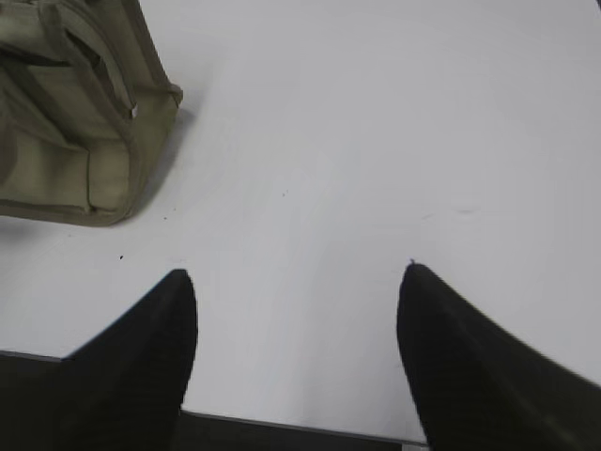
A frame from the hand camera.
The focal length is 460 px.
what's the forward distance to the bag near [90, 101] from the fingertips along the gripper's axis
A) 33.4cm B) 50.8cm C) 21.9cm
Answer: C) 21.9cm
Need to align with the bag near [90, 101]: what's my horizontal and vertical correction?
A) 13.6cm to the left, 1.0cm up B) 13.6cm to the right, 1.0cm up
Answer: A) 13.6cm to the left, 1.0cm up
